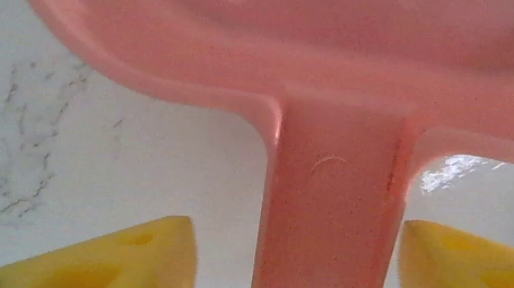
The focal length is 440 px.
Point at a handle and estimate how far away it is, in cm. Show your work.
Pixel: (337, 185)
Opposite edges: (259, 234), (390, 254)
Size in the image = √((390 − 259)² + (254 − 234)²) = 133 px
Real size ≈ 2.7 cm
Distance from the camera = focal length × real size ÷ size in the image = 440 × 2.7 ÷ 133 = 8.9 cm
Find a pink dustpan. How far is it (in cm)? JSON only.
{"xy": [402, 1], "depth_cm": 10.2}
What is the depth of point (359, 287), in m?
0.091
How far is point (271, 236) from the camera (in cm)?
8.9
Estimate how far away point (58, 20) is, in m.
0.079
